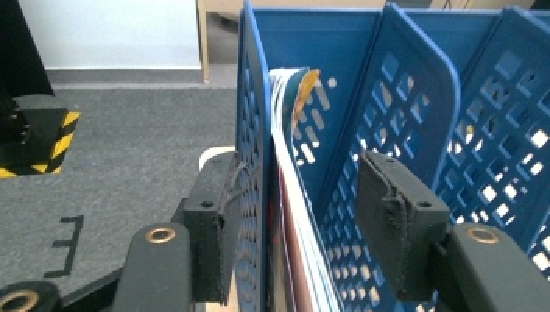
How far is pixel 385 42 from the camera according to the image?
19.7 centimetres

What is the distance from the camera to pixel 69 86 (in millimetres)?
1498

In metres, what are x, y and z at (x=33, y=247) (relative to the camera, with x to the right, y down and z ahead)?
(-0.735, 0.277, 0.992)

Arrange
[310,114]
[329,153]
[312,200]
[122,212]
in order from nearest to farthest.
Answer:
[310,114], [329,153], [312,200], [122,212]

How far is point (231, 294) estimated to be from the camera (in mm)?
340

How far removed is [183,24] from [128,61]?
0.311 m

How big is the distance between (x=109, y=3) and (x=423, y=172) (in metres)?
1.452

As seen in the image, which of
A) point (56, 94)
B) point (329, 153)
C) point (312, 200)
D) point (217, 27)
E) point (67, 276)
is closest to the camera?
point (329, 153)

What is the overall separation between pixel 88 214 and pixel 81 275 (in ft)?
0.690

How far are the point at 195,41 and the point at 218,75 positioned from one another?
235 millimetres

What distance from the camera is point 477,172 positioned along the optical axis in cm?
24.9

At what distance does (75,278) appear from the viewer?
942 mm

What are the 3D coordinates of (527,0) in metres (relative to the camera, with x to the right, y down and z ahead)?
(1.213, -0.747, 1.666)

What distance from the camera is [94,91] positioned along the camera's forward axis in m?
1.493

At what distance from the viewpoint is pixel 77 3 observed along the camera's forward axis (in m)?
1.263

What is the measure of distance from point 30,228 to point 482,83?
1244 mm

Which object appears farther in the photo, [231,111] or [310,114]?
[231,111]

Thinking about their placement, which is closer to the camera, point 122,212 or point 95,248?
point 95,248

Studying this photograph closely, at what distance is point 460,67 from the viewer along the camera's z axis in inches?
9.54

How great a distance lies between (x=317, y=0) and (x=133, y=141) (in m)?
0.974

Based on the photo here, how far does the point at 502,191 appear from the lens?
0.223 m

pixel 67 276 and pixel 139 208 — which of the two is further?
pixel 139 208

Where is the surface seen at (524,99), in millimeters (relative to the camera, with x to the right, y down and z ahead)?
(147, -34, 204)
